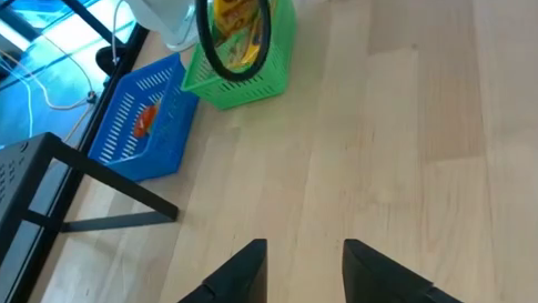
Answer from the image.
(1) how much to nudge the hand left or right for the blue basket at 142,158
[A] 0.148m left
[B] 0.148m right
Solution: A
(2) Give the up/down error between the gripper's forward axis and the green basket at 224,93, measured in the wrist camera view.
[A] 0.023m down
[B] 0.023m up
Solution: B
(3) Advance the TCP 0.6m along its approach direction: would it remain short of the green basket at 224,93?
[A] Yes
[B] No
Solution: B
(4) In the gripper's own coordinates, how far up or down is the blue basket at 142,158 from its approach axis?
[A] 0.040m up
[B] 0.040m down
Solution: B
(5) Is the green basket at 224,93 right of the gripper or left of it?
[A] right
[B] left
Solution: B
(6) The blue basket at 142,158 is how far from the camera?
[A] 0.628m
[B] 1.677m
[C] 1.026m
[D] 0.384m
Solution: D
